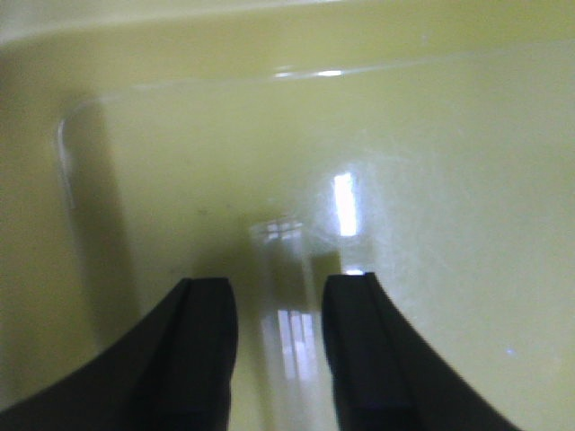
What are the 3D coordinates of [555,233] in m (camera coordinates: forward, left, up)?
(0.149, -0.093, -0.011)

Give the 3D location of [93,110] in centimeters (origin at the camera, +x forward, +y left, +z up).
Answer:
(11.9, 4.9, 2.4)

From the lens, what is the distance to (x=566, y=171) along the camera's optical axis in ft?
0.483

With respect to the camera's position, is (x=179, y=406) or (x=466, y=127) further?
(x=466, y=127)

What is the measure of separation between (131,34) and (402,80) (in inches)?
3.07

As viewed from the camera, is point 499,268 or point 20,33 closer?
point 20,33

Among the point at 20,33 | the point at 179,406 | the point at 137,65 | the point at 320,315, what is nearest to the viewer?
the point at 179,406

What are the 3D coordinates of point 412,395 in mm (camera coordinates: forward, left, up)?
(67, -20, -29)

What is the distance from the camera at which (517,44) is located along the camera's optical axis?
0.450ft

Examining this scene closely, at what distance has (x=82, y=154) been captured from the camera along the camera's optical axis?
0.394 ft

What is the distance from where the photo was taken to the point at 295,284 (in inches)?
5.35

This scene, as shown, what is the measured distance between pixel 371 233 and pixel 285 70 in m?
0.056

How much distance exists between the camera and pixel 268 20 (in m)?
0.103

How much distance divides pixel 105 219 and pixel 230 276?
39 millimetres

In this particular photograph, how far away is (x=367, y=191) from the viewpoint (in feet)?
0.447

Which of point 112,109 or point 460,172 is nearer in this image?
point 112,109

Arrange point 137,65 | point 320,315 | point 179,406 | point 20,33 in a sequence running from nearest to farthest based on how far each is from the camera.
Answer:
point 179,406 → point 20,33 → point 137,65 → point 320,315

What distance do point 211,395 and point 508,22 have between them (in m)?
0.122

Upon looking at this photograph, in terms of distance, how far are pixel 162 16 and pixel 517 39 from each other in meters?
0.105

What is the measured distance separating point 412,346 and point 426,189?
0.232ft

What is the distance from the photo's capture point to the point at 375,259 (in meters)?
0.140

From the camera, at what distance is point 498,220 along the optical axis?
14.5 cm

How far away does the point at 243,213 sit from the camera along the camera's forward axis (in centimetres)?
13.0
